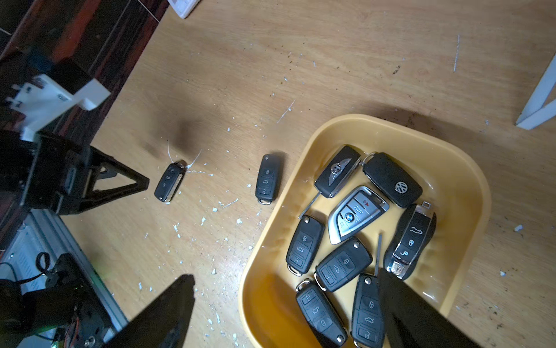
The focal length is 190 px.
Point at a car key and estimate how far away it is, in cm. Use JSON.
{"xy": [350, 259], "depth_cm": 22.2}
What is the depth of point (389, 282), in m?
0.088
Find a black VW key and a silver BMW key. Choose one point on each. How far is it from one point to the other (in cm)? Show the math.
Black VW key: at (319, 312), depth: about 22.1 cm
Silver BMW key: at (362, 207), depth: about 23.2 cm
Gap in the image plane: about 12.2 cm
Depth gap = 23.2 - 22.1 = 1.1 cm
Distance = sqrt(gap in the image plane^2 + depth gap^2) = sqrt(12.2^2 + 1.1^2) = 12.2 cm
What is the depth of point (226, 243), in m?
0.299
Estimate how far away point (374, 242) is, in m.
0.232
